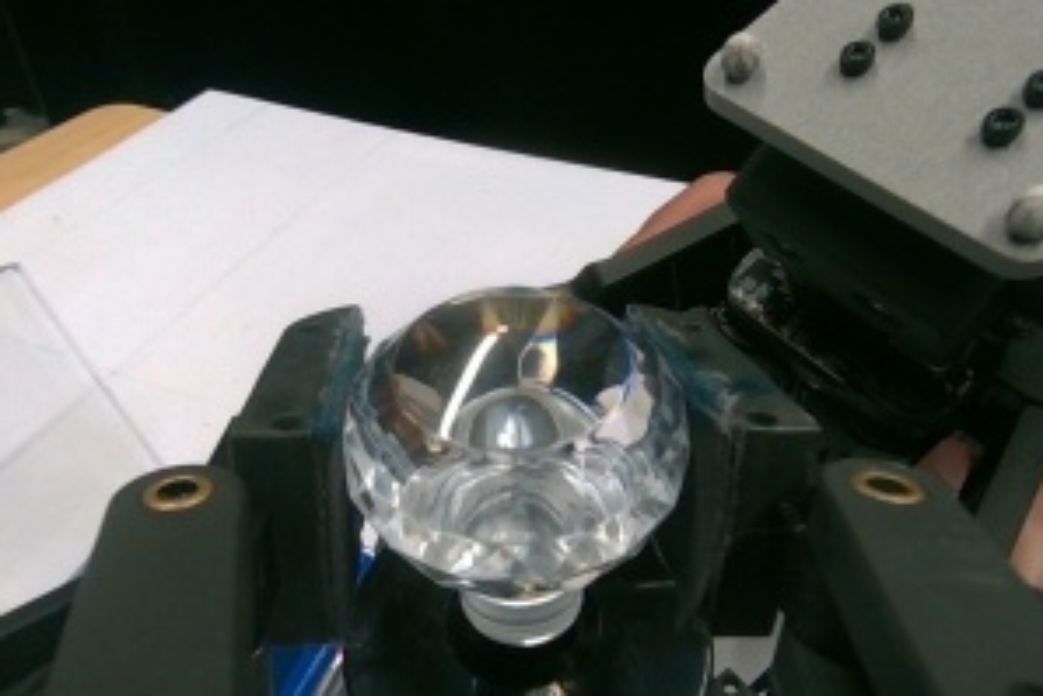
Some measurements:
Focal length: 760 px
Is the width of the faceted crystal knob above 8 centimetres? No
